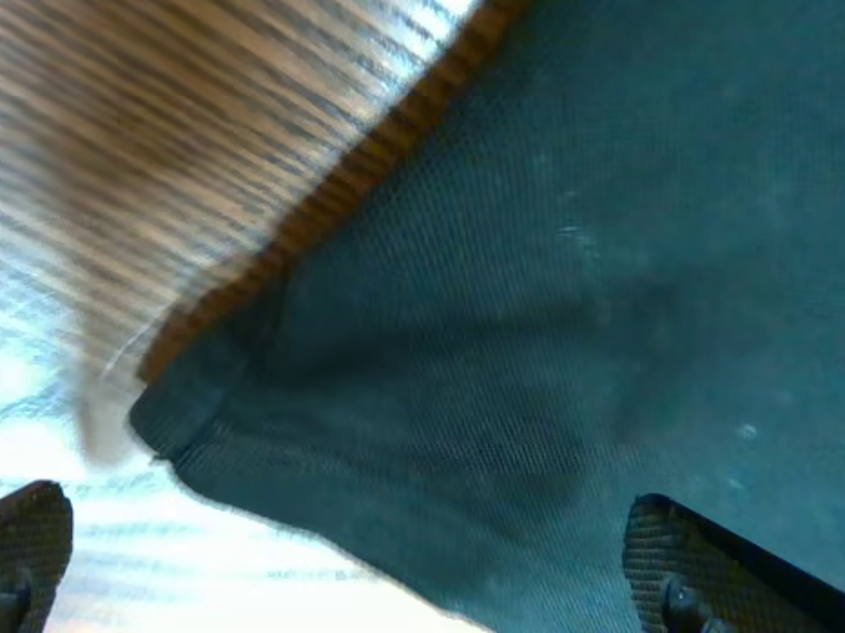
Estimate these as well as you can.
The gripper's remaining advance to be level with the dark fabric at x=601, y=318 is 0.7 inches.
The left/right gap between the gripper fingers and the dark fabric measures 1.7 inches to the right.
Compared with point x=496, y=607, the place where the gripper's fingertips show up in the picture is higher.
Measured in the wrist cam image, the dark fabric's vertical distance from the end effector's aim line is 1.1 inches up.
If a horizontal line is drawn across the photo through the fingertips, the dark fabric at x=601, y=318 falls above it.
